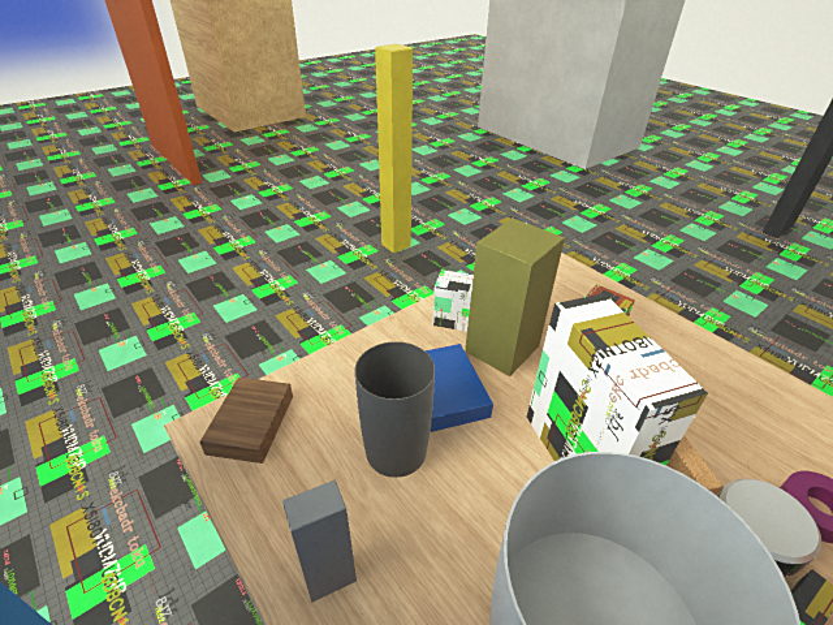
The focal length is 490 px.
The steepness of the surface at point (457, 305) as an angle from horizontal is 90°.
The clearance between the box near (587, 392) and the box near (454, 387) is 4.3 centimeters.
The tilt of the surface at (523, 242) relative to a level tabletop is 0°.
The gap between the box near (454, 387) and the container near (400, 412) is 1.1 centimeters.
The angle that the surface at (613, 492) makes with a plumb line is 1°.
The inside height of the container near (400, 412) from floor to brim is 12.4 centimeters.
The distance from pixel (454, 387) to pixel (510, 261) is 16.6 centimeters.
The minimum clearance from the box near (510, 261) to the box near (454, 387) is 1.4 centimeters.
